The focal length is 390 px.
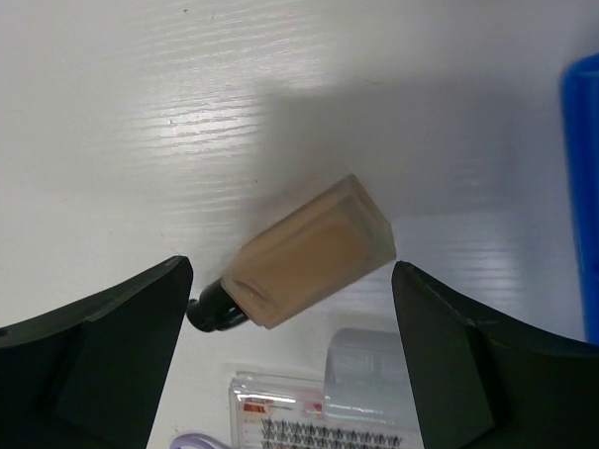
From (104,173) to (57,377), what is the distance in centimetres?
13.3

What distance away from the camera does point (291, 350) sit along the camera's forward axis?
0.684ft

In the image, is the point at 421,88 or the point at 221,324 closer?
the point at 421,88

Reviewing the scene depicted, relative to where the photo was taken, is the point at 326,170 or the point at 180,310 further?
the point at 326,170

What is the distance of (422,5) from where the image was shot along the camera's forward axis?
14.1cm

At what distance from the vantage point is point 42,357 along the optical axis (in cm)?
6.8

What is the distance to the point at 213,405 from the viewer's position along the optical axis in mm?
232

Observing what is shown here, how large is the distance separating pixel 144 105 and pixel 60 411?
0.434ft

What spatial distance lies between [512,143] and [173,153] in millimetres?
144

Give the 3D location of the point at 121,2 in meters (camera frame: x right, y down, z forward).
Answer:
(-0.071, -0.089, 0.155)

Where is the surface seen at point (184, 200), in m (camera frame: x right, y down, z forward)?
(-0.054, -0.011, 0.184)

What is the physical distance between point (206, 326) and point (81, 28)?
13.9cm

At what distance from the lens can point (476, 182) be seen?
0.531ft

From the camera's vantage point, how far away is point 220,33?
0.507 feet

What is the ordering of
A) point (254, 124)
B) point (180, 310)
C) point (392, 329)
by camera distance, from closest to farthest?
point (180, 310)
point (254, 124)
point (392, 329)

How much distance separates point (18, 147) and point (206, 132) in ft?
0.313

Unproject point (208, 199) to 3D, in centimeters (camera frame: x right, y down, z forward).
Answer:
(-4.2, -1.2, 18.2)

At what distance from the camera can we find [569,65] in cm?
14.1

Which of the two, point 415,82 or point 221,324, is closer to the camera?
point 415,82

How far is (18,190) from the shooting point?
0.640 feet

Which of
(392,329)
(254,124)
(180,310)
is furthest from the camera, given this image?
(392,329)

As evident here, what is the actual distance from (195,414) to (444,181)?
198mm

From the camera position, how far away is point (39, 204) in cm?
19.6
